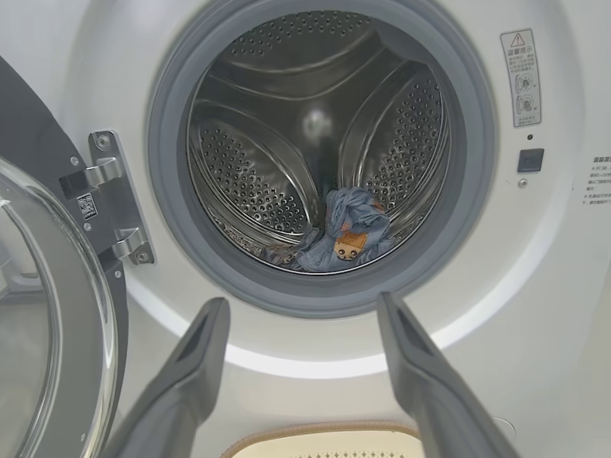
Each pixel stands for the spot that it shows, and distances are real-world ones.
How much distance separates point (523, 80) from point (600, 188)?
0.407 feet

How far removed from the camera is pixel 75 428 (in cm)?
28.2

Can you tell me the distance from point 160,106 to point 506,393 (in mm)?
503

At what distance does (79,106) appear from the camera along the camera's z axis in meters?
0.338

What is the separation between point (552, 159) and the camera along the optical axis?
0.354 m

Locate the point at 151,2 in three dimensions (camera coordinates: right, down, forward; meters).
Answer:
(-0.125, -0.183, 0.312)

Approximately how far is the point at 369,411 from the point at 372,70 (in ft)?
1.704

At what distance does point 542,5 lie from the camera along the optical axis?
0.302 metres

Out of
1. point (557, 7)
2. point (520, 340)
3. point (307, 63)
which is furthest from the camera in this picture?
point (307, 63)

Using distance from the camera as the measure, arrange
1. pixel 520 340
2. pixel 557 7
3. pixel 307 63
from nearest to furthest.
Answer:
1. pixel 557 7
2. pixel 520 340
3. pixel 307 63

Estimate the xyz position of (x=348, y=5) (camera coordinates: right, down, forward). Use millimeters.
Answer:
(33, -173, 306)

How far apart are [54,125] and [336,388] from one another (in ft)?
1.295

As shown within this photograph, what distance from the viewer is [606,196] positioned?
1.151ft

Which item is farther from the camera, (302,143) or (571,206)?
(302,143)

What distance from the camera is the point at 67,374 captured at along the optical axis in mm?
275

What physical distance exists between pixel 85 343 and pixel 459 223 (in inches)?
13.98

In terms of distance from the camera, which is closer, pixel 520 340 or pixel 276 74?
pixel 520 340

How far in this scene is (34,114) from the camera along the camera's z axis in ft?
0.903

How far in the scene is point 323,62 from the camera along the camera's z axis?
62.8 centimetres

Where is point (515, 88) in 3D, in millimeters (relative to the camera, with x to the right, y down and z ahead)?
(179, -120, 333)

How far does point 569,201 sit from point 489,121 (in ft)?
0.357

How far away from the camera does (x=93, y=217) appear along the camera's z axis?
327 mm
